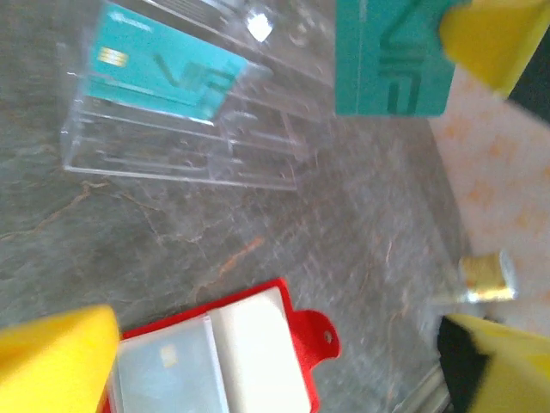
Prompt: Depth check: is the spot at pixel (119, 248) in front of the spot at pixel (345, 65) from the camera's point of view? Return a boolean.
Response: false

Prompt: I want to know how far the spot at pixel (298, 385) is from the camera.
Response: 249 mm

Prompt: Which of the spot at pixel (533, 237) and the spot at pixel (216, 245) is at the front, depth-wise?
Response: the spot at pixel (216, 245)

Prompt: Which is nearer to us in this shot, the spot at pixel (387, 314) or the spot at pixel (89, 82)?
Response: the spot at pixel (89, 82)

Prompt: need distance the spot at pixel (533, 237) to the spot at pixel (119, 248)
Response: 698 mm

